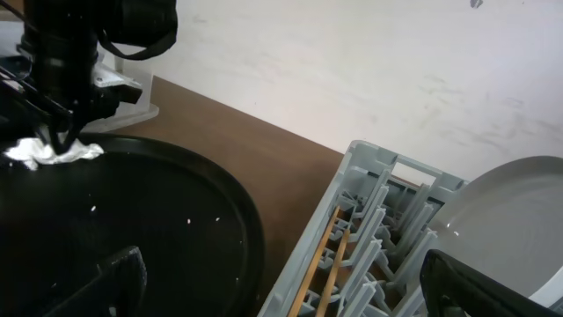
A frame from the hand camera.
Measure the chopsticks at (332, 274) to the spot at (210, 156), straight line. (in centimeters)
28.5 cm
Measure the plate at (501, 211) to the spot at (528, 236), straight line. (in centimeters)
4.5 cm
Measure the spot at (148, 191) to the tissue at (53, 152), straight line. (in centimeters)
12.2 cm
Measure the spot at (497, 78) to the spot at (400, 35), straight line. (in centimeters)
17.8 cm
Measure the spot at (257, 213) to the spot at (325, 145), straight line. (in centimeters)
33.5 cm
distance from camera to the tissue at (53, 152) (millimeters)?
348 mm
